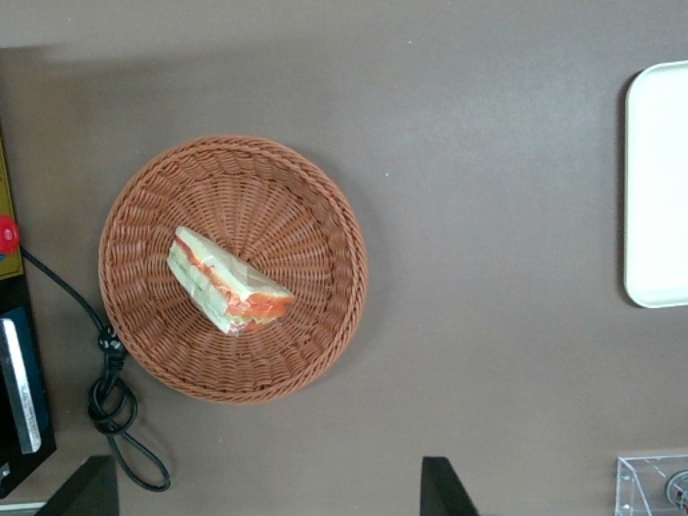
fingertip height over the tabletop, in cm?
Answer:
45.3 cm
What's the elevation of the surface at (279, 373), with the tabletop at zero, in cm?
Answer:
3.9 cm
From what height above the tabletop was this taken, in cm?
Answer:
60.2 cm
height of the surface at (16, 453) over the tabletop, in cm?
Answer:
9.3 cm
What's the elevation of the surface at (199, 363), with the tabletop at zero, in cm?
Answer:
2.7 cm
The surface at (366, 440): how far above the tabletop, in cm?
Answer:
0.0 cm
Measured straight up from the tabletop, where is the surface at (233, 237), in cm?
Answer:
2.1 cm
